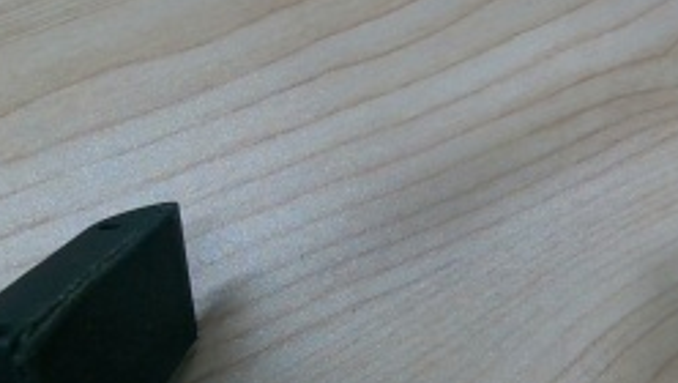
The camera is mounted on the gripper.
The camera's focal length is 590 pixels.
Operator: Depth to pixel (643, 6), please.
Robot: roughly 14.9 centimetres
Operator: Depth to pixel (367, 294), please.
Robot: roughly 11.7 centimetres
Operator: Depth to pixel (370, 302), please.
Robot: roughly 11.7 centimetres
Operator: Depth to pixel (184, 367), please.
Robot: roughly 11.4 centimetres
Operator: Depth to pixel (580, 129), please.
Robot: roughly 13.2 centimetres
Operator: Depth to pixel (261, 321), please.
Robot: roughly 11.7 centimetres
